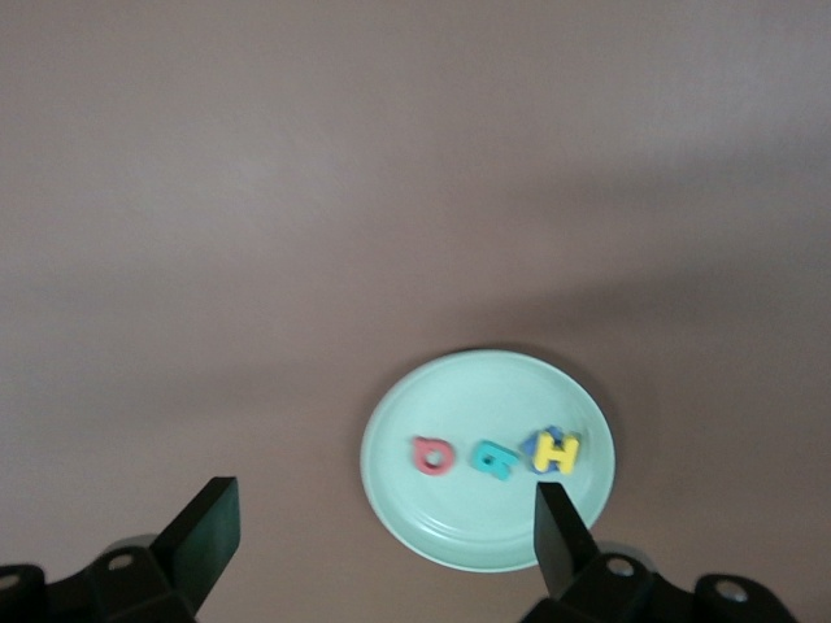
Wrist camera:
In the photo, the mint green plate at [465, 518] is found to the right of the gripper.
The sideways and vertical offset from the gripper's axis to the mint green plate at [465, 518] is 0.050 m right and 0.138 m down.
